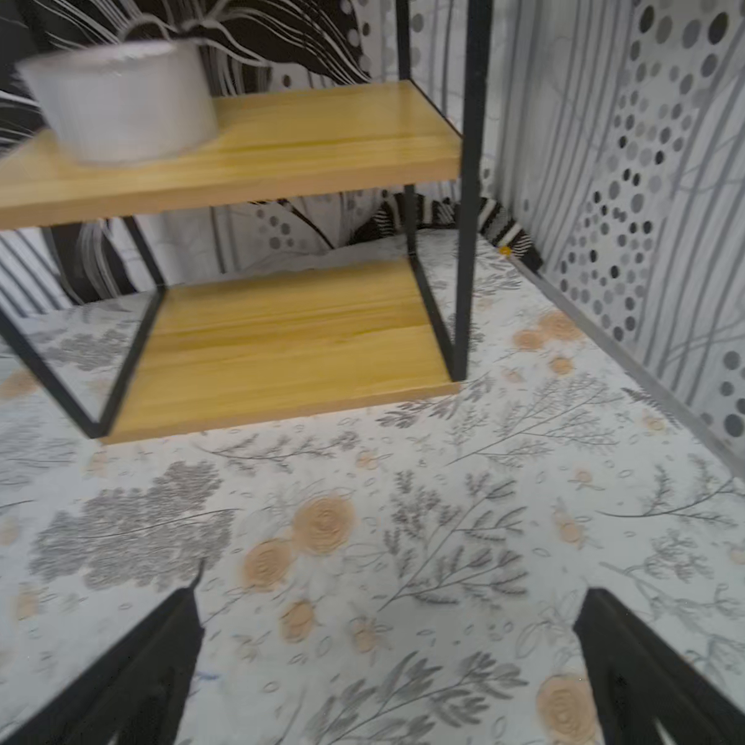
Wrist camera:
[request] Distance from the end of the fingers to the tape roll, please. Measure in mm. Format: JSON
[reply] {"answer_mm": 271}
